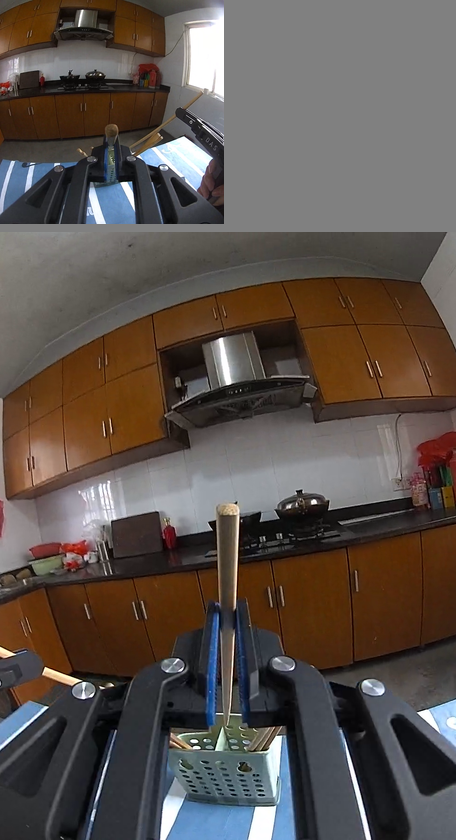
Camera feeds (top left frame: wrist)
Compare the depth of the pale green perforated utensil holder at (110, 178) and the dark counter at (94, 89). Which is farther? the dark counter
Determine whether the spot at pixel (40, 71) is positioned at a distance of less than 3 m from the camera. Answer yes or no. yes
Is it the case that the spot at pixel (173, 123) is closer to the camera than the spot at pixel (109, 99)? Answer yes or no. no
